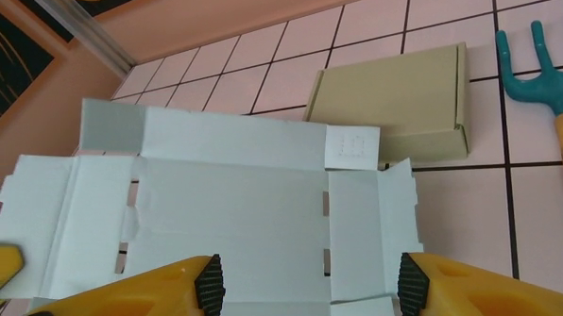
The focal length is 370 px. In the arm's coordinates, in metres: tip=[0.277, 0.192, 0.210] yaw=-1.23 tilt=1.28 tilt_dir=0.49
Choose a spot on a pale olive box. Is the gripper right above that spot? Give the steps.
Pale olive box: at (410, 94)
Spot straight below the gripper: below the picture
Error right in the picture ~ 0.029 m
Error up in the picture ~ 0.220 m
Picture right, in the arm's axes = (cos(yaw), sin(yaw)) = (cos(-1.23), sin(-1.23)) = (0.334, -0.942)
Picture up, in the arm's axes = (-sin(yaw), cos(yaw)) = (0.942, 0.334)
Move = error right * picture right + error up * picture up = 0.029 * (0.334, -0.942) + 0.220 * (0.942, 0.334) = (0.217, 0.046) m
New position = tip + move = (0.277, 0.192) + (0.217, 0.046) = (0.494, 0.238) m
Length of the move = sqrt(0.217**2 + 0.046**2) = 0.222 m
Lined up (within 0.02 m)? 0.222 >= 0.02, so no
